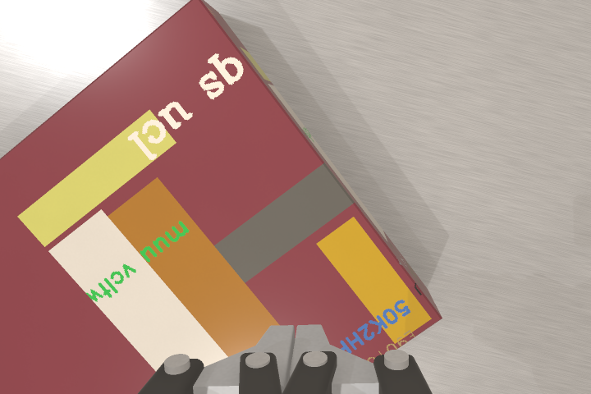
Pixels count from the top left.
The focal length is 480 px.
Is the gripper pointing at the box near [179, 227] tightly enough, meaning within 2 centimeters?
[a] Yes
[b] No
b
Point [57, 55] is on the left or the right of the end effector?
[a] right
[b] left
b
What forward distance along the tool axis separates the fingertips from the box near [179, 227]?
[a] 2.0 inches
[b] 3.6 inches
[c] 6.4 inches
b
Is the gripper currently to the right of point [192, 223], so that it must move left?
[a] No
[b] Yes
b
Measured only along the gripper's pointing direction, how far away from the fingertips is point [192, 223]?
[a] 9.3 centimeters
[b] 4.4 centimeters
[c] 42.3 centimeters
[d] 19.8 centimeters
a
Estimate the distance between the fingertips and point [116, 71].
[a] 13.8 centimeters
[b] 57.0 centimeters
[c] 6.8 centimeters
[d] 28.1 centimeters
a
